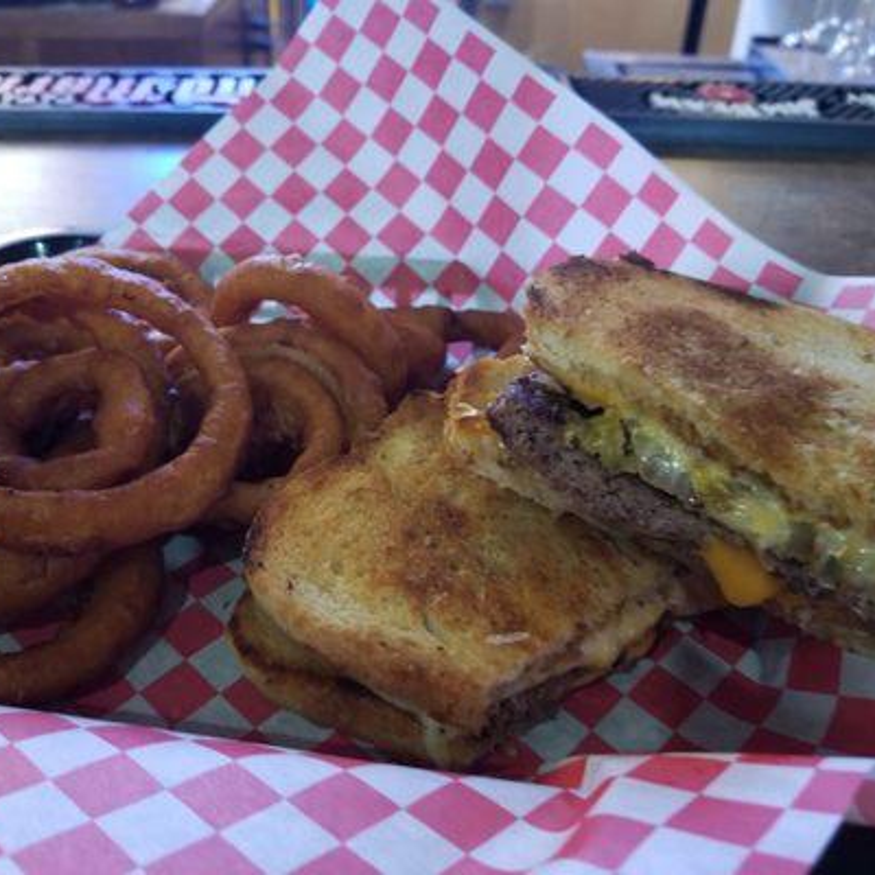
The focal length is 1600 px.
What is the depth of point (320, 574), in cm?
36.3
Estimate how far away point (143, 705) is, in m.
0.37
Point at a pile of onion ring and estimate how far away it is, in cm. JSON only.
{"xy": [86, 447], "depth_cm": 39.4}
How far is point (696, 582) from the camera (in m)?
0.37
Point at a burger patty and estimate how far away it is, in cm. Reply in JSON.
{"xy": [668, 512], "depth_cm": 35.7}
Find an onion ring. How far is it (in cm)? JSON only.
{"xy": [66, 508], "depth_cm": 35.6}
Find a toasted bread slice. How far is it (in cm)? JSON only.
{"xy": [442, 576], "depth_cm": 35.6}
